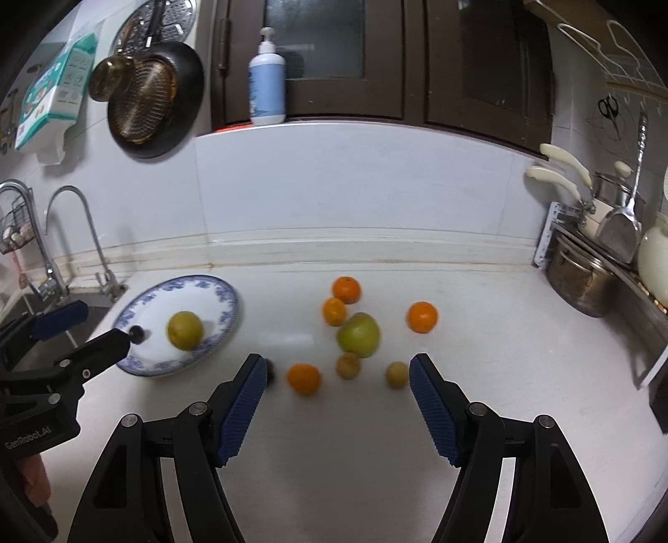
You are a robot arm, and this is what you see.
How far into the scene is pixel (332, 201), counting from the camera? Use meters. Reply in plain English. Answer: Measured from the camera, pixel (332, 201) is 0.420 m away.
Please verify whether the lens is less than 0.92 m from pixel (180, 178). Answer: Yes.
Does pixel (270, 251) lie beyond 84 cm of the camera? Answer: No.
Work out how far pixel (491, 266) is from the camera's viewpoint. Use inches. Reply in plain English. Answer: From the lens, pixel (491, 266) is about 18.7 in away.
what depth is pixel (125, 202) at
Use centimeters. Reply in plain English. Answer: Pixel (125, 202) lies at roughly 37.6 cm from the camera.
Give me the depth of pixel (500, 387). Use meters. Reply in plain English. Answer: The camera sees pixel (500, 387) at a depth of 0.238 m.
